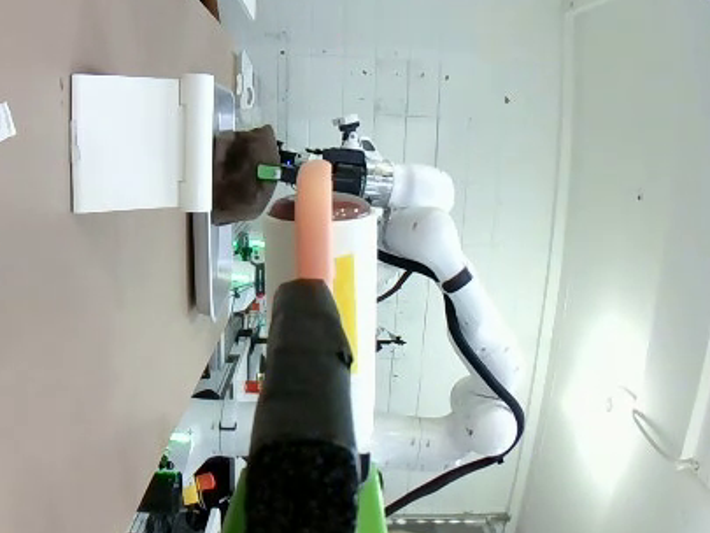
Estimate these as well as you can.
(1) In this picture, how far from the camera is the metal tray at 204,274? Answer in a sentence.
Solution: It's roughly 91.2 cm from the lens.
